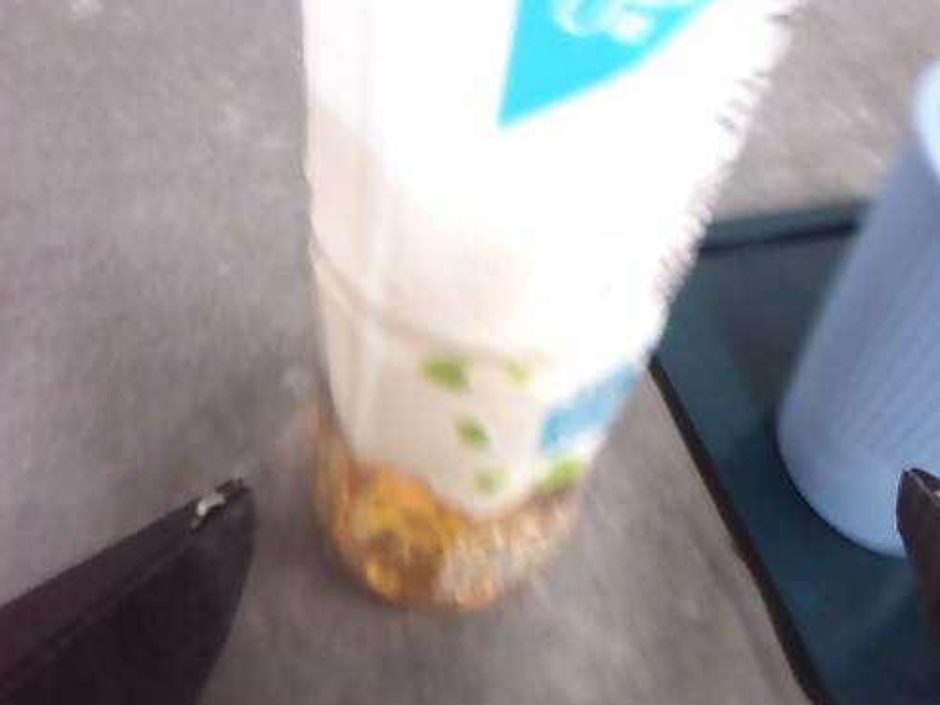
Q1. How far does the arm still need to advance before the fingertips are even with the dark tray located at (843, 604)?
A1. 0.072 m.

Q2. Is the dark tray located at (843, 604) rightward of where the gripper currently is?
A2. Yes.

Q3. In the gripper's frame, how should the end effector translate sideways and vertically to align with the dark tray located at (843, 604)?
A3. 0.065 m to the right, then 0.078 m down.

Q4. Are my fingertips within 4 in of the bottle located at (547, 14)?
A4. Yes.

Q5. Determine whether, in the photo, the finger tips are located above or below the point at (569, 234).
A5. Below.

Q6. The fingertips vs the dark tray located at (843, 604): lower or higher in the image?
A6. Higher.

